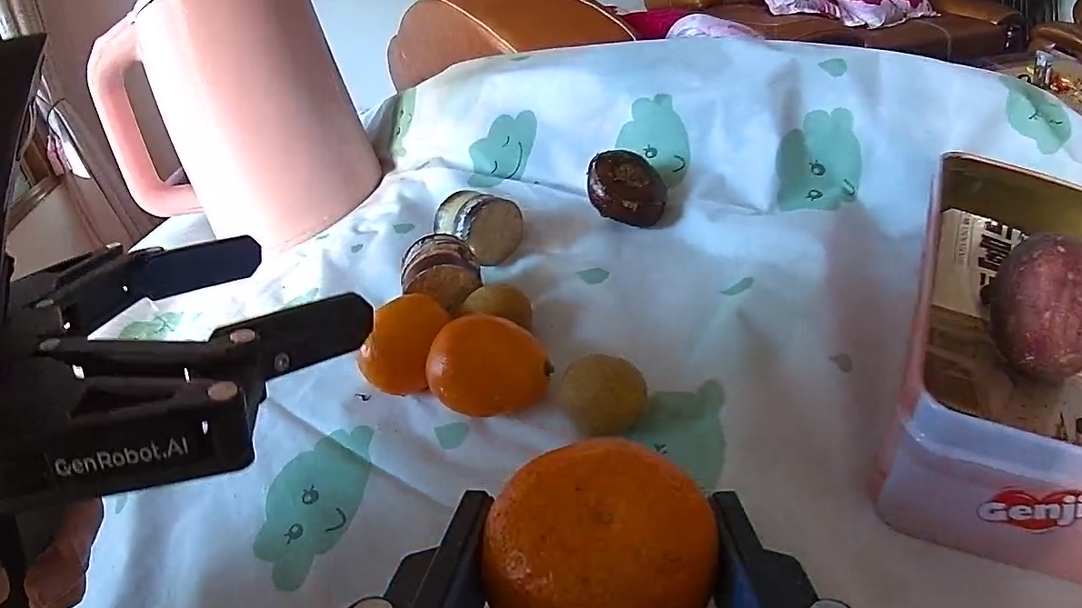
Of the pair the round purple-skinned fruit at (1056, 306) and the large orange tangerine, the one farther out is the round purple-skinned fruit.
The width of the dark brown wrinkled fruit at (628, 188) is 4.0 centimeters.
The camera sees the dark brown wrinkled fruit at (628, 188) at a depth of 25.3 centimeters.
